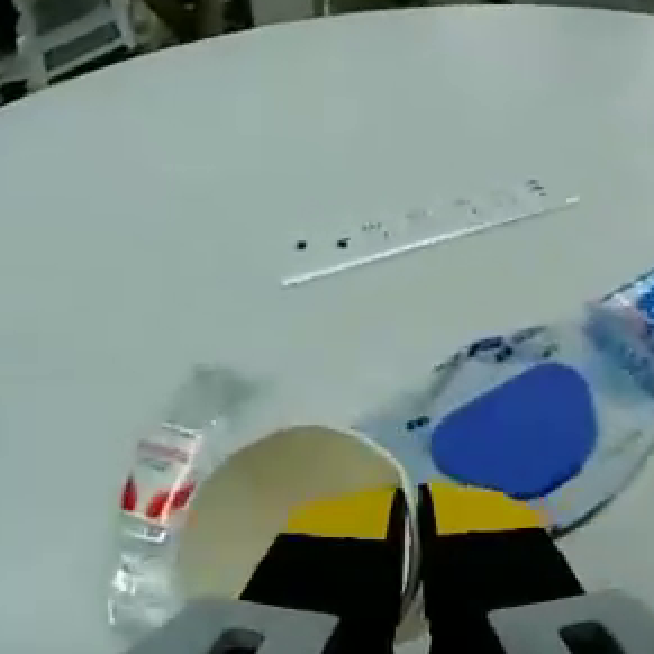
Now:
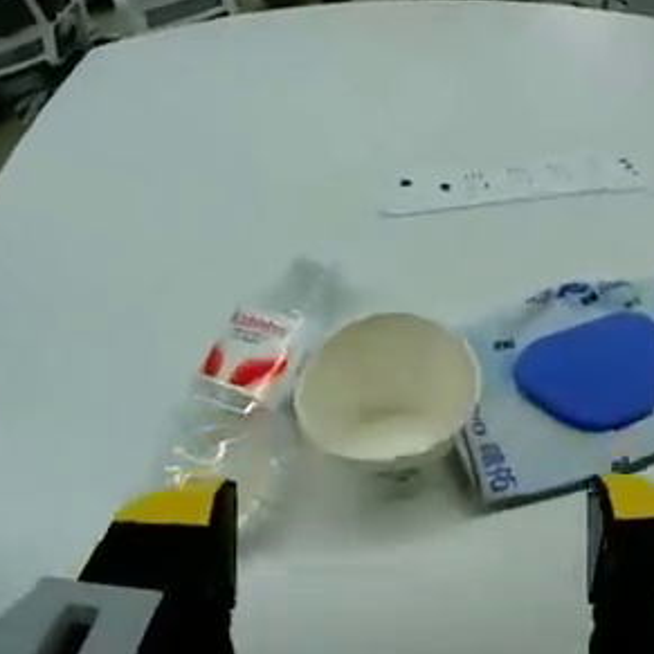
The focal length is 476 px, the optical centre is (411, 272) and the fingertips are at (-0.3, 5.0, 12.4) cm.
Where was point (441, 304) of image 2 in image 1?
[347, 386]
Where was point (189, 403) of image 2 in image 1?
[117, 530]
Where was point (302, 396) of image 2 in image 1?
[203, 530]
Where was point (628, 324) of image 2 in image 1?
[547, 376]
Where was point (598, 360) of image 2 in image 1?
[519, 422]
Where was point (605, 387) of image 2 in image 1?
[529, 451]
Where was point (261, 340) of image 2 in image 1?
[168, 467]
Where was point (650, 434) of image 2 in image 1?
[580, 494]
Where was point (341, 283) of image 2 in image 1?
[245, 376]
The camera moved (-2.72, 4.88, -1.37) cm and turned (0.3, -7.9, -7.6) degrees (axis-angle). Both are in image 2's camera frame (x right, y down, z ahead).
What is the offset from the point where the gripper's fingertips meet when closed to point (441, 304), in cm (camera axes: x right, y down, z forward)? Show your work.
In image 1: (347, 386)
Lens distortion: small
With the camera's turn undone = (347, 386) rotated by (-0.3, 7.9, 7.6) degrees = (398, 382)
Shift in y = 382 - 304 = 78 px
Pixels from centre = 382 - 272 = 110 px
Depth = (focal length * move down - pixels from centre * move ahead) / shift = (476 * 4.88 - 110 * (-1.37)) / 78 = (2322.88 - (-150.7)) / 78 = 2473.58 / 78 = 31.7 cm
Right of the camera = (x - centre x) * depth / focal length = (441 - 411) * 31.7 / 476 = 2.0 cm
Down from the camera = (y - centre y) * depth / focal length = (304 - 272) * 31.7 / 476 = 2.1 cm
From the fingertips = (right, down, depth) - fingertips = (2.0, 2.1, 31.7) - (-0.3, 5.0, 12.4) = (2.3, -2.9, 19.3) cm
If I closed now, would that point be between the fingertips? no
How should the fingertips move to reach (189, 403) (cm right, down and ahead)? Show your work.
In image 1: (117, 530)
Lens distortion: too large to triangulate
Depth by eye ~ 20.5 cm
Right of the camera ~ -10.7 cm
Down from the camera ~ 6.3 cm
From the fingertips = (right, down, depth) - fingertips = (-10.7, 6.3, 20.5) - (-0.3, 5.0, 12.4) = (-10.4, 1.3, 8.1) cm
If I closed now, would that point be between the fingertips? no
